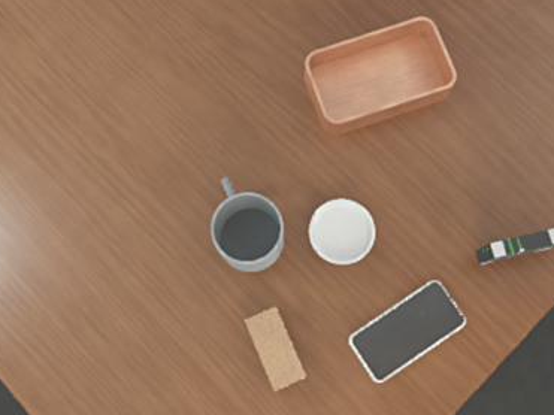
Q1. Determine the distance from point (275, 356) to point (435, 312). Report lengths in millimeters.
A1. 222

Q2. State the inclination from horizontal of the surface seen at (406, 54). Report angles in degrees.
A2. 0

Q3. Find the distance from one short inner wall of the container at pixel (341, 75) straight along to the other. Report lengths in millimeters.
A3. 187

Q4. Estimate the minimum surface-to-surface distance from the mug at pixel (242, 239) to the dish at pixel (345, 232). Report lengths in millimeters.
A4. 35

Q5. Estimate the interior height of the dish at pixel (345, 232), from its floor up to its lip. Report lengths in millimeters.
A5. 13

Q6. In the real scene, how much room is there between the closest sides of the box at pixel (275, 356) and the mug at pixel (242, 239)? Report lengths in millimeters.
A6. 54

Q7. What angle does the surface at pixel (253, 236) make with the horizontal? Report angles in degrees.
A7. 0

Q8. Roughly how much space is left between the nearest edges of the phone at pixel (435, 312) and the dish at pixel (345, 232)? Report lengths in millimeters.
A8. 78

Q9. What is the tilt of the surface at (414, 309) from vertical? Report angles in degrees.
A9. 90

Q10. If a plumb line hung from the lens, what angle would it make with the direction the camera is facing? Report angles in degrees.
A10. 12

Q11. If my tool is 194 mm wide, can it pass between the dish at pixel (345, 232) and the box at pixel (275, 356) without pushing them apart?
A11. No

